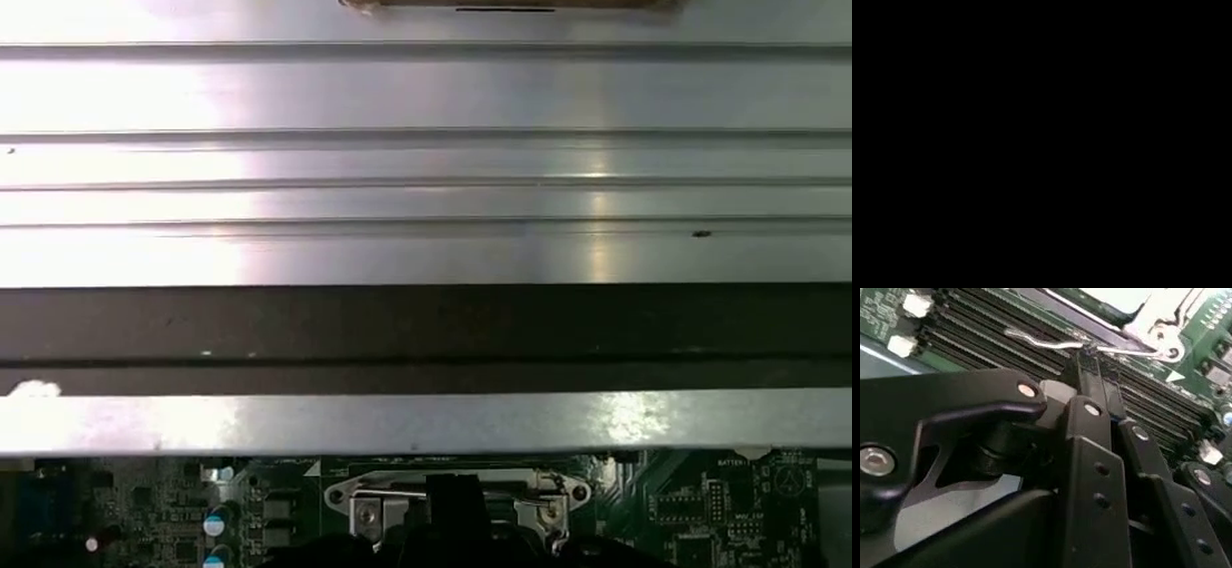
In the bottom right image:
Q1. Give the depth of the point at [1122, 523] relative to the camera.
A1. Approximately 8.0 centimeters.

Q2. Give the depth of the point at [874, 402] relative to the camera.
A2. Approximately 8.3 centimeters.

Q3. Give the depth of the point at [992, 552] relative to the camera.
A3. Approximately 7.1 centimeters.

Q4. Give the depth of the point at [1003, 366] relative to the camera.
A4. Approximately 20.3 centimeters.

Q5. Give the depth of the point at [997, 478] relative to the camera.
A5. Approximately 11.1 centimeters.

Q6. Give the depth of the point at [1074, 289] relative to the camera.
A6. Approximately 17.8 centimeters.

